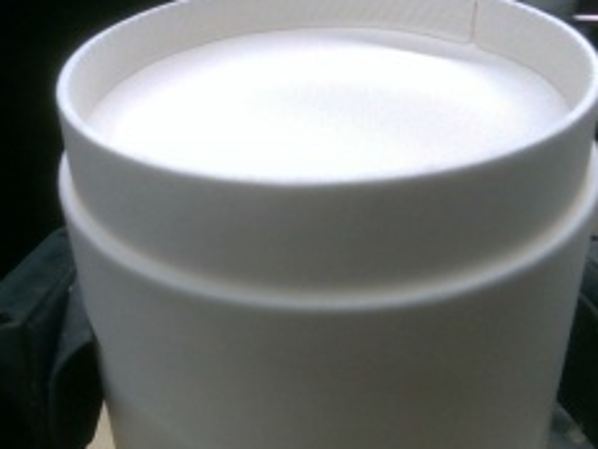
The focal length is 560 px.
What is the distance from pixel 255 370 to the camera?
5.4 cm

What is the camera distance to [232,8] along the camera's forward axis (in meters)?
0.091

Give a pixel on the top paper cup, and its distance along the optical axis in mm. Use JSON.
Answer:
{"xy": [327, 275], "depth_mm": 49}

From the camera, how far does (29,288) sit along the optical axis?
72 millimetres

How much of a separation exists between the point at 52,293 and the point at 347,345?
4.3cm

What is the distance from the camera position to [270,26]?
0.305 feet

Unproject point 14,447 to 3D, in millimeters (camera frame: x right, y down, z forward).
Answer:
(-36, 28, 68)

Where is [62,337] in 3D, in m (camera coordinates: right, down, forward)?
(-0.031, 0.015, 0.072)

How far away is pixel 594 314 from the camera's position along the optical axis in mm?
80

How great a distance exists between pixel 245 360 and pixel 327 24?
6.3 centimetres

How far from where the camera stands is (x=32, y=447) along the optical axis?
0.223 ft

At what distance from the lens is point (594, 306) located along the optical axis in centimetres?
8.2

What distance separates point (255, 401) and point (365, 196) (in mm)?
25

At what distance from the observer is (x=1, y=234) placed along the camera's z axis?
664 millimetres
